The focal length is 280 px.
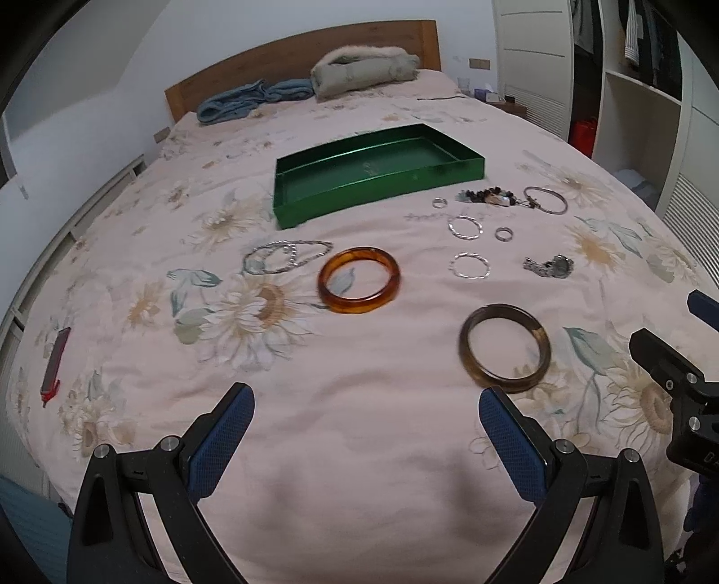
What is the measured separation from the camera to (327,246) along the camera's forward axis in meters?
0.291

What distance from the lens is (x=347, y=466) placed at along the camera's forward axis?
0.154 metres

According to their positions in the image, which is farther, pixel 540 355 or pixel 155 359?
pixel 155 359

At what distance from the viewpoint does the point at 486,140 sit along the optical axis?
46.6 centimetres

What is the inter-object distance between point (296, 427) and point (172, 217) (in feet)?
1.742

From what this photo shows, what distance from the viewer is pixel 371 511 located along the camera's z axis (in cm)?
13.3

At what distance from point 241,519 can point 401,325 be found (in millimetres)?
190

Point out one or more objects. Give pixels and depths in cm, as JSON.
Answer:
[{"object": "green tray", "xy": [378, 189], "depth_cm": 32.8}]

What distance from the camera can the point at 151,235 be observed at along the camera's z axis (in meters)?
0.426

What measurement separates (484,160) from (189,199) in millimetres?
593

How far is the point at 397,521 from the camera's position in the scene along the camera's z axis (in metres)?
0.127

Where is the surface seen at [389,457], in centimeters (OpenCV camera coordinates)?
(1.5, 9.5, 15.4)

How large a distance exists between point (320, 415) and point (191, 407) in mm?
116

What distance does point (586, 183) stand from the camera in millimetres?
324

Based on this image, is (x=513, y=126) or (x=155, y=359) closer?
(x=155, y=359)

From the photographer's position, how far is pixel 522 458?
0.068 m

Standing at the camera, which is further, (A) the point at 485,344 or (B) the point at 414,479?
(A) the point at 485,344

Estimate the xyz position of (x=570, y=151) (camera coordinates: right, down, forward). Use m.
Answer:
(0.465, -0.351, 0.427)
